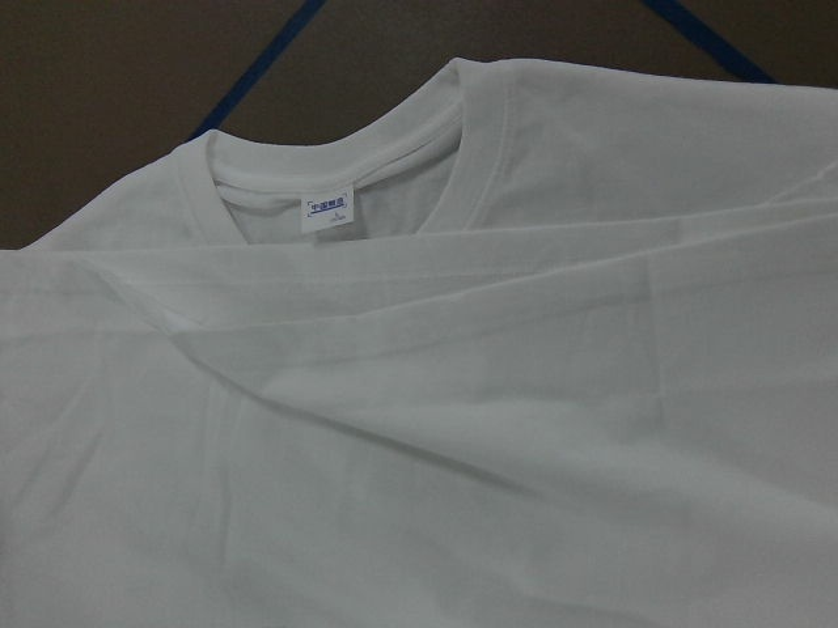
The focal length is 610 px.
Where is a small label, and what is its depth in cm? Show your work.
Position in the image: (327, 209)
Edge pixels: (301, 214), (352, 206)
Apparent span = √((352 − 301)² + (214 − 206)²) = 52 px
Real span ≈ 2.9 cm
Distance from the camera = focal length × real span / apparent span = 610 × 2.9 / 52 = 34.0 cm
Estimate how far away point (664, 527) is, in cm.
26.3
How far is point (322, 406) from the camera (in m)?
0.312
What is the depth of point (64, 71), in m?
0.385
